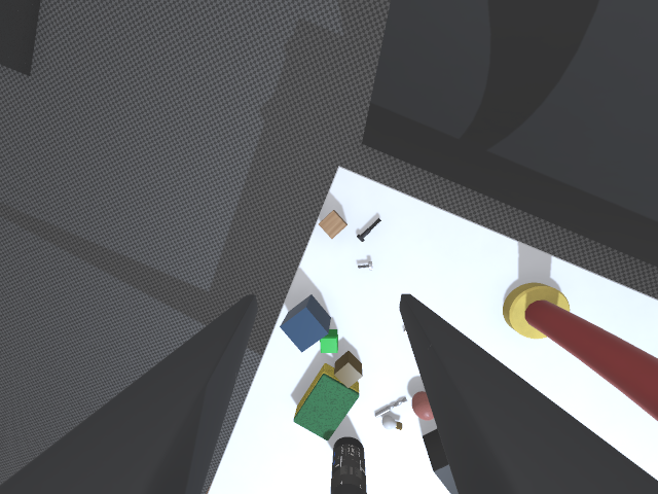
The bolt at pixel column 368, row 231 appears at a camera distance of 38.8 centimetres.
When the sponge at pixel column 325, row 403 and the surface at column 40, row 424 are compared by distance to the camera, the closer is the sponge at pixel column 325, row 403.
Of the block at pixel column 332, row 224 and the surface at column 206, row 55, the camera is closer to the block at pixel column 332, row 224.
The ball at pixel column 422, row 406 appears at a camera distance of 40.4 centimetres.
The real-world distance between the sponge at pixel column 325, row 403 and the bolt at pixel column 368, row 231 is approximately 31.3 centimetres.
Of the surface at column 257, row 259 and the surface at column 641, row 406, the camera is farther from the surface at column 257, row 259.
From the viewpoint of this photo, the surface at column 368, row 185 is 38.6 centimetres away.
